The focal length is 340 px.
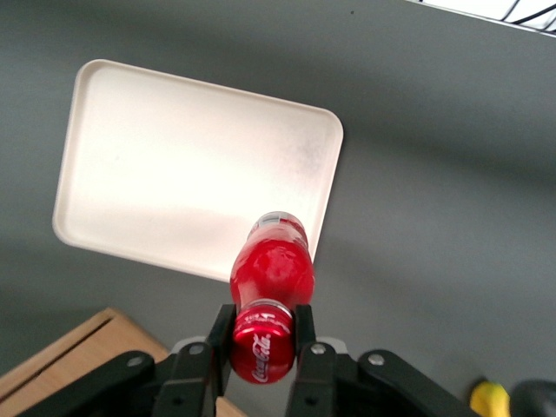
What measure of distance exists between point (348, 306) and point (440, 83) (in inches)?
13.55

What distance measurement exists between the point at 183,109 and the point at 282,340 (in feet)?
1.380

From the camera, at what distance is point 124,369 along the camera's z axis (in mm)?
98

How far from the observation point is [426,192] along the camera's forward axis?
0.479 metres

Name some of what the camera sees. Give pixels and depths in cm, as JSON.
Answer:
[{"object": "bottle", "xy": [272, 265], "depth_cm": 18.1}]

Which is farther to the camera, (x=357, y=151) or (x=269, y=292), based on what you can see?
(x=357, y=151)

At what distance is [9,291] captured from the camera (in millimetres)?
503

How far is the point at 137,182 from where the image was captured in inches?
19.13

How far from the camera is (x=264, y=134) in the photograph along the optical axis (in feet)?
1.563

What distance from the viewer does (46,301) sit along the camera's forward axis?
0.504 metres

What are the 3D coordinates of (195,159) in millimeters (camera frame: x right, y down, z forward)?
(-125, -71, 482)

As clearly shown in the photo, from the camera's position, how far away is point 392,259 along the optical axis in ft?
1.603

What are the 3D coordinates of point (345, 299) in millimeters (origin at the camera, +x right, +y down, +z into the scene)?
(94, 134, 495)

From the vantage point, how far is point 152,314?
503 millimetres

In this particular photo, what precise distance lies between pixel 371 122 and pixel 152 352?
1.490ft

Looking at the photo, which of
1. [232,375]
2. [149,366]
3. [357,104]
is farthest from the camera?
[232,375]

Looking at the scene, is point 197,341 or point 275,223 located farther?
point 275,223

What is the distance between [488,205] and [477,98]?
0.501 ft
